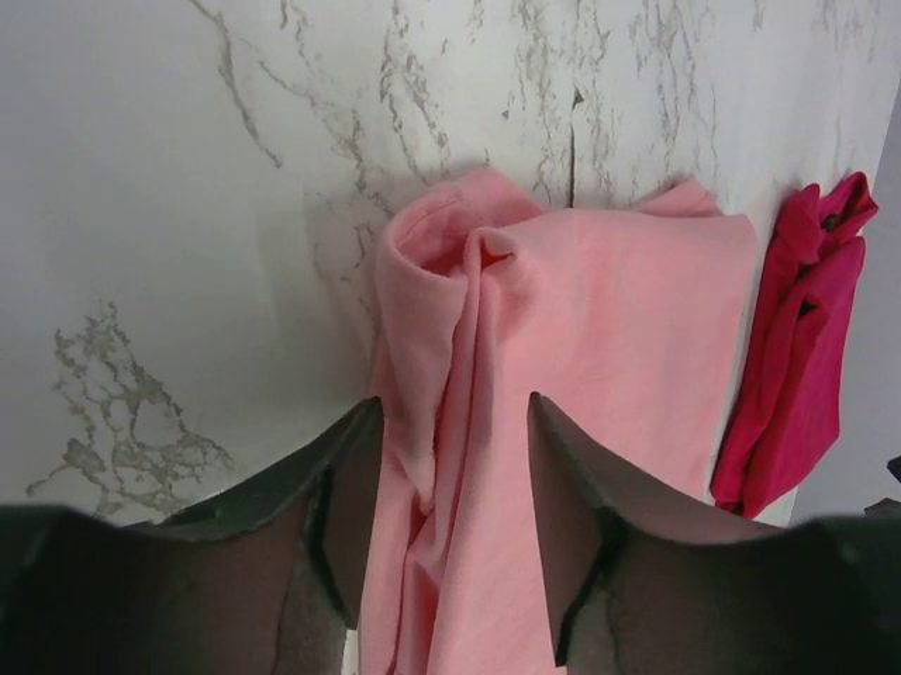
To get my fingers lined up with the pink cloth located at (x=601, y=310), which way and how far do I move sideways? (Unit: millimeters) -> 51 to the right
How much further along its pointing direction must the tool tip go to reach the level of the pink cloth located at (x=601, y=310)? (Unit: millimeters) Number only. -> 49
